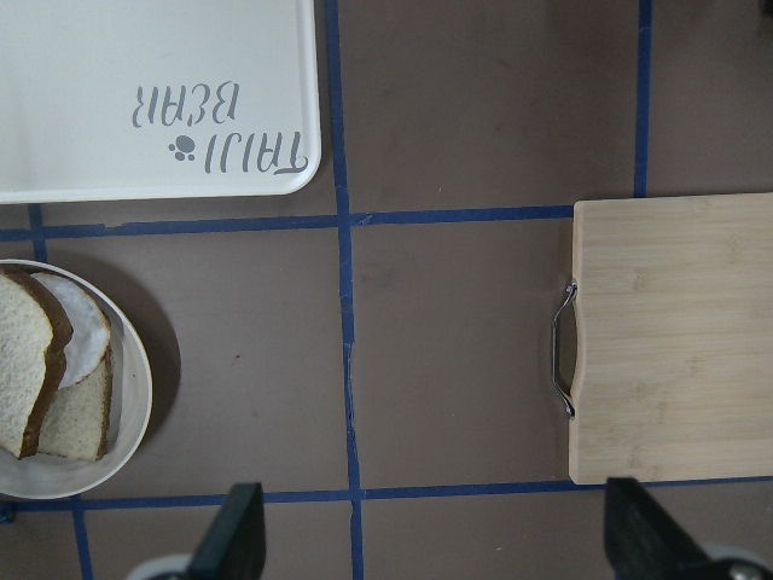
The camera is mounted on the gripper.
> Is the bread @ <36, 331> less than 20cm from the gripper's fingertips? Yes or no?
No.
